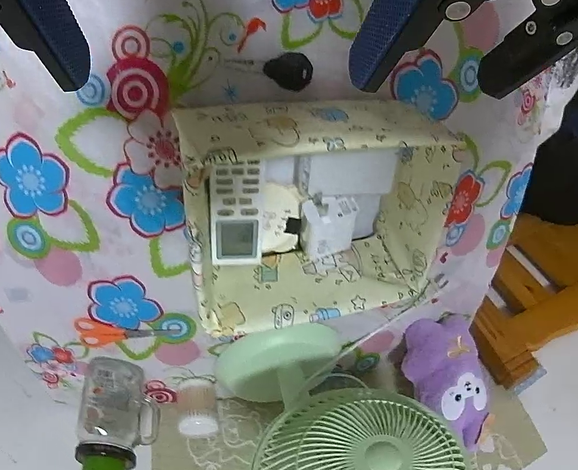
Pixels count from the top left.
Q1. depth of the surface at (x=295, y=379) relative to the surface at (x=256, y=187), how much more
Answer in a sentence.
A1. It's 16.7 cm farther away.

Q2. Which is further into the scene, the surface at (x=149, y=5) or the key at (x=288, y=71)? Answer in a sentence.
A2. The farther one is the key at (x=288, y=71).

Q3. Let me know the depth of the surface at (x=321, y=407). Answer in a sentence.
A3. That's 33.7 cm.

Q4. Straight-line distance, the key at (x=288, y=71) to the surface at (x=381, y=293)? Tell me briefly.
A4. roughly 20.3 cm

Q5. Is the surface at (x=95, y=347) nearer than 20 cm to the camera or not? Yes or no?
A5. no

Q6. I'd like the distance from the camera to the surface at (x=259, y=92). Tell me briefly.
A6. Roughly 27.4 cm.

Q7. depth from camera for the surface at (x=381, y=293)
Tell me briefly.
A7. Approximately 31.8 cm.

